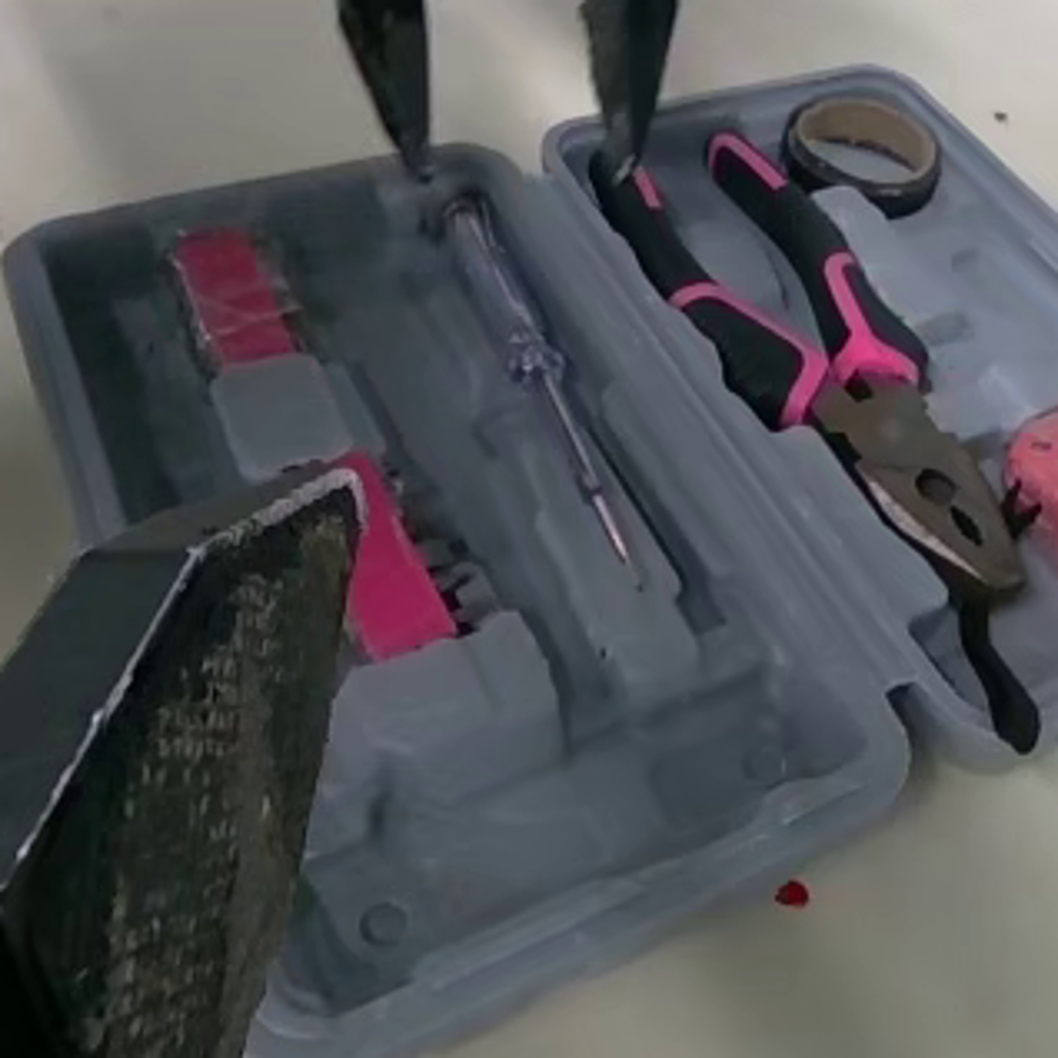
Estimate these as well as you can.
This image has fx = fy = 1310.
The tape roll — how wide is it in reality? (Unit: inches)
1.7
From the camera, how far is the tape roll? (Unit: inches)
14.1
